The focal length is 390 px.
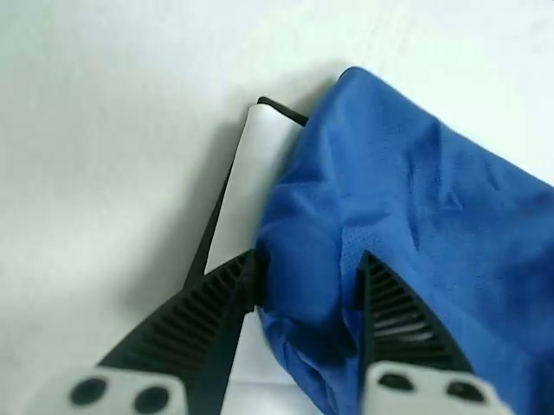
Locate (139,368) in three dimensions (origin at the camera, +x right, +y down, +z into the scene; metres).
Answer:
(-0.030, 0.033, 0.080)

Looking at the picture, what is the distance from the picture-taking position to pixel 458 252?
0.19 metres

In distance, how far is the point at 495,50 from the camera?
0.22 meters

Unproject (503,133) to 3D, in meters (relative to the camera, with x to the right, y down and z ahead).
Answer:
(0.124, -0.042, 0.224)

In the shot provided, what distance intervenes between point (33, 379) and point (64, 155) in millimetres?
94

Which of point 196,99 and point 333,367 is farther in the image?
point 196,99

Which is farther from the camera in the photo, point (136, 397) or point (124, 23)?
point (124, 23)

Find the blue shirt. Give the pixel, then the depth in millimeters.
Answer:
(415,217), 188 millimeters

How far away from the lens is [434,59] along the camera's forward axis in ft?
0.70

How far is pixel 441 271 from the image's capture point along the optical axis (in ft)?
0.62

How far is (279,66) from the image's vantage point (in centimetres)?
19.0

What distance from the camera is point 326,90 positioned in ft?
0.64

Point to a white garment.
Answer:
(260, 165)

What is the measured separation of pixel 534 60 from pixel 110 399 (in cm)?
26.8

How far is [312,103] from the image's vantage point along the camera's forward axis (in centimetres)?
19.4

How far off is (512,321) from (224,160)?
163 mm

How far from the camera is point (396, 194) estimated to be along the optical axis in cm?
18.3

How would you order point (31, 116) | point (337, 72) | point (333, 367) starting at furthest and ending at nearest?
point (337, 72), point (31, 116), point (333, 367)
